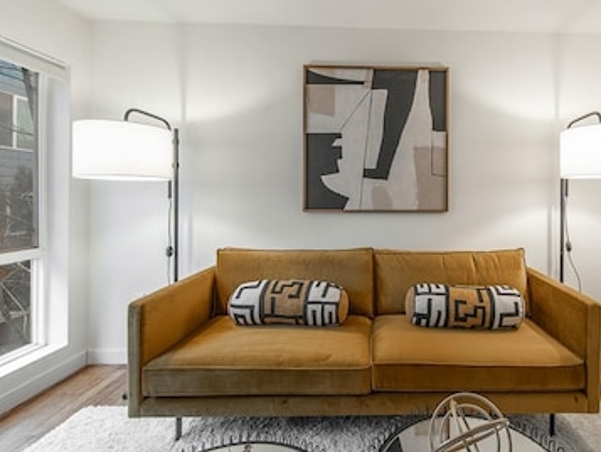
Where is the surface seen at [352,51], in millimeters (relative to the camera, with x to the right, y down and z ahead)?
(381, -1191, 2368)

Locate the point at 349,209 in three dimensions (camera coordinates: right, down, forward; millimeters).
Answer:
(367, -117, 2436)

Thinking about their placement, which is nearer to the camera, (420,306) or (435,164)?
(420,306)

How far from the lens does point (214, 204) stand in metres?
2.66

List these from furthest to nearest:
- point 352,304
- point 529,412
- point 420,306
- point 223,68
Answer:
point 223,68
point 352,304
point 420,306
point 529,412

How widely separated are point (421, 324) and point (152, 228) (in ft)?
6.23

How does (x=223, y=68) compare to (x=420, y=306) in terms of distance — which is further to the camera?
(x=223, y=68)

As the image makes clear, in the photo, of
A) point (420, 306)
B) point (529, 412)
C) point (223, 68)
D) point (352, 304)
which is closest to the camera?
point (529, 412)

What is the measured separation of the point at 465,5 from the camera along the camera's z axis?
6.32 feet

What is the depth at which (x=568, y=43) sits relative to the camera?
206 cm

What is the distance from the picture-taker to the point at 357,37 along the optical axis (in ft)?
7.72

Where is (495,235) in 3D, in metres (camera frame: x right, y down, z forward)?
(1.37, 0.06, 2.27)

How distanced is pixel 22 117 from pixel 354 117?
6.49 ft

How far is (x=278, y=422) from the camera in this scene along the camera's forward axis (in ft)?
6.41

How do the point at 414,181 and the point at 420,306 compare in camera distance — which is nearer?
the point at 420,306

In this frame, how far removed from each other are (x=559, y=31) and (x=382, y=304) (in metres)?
2.20

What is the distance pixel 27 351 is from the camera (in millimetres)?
2689

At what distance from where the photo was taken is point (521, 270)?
193 centimetres

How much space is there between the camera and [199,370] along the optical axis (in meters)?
1.75

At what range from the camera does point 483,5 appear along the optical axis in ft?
6.22

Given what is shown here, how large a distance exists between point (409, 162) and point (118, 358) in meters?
2.36

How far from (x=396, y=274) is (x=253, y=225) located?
3.42 feet

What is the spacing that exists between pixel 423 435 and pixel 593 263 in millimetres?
1898
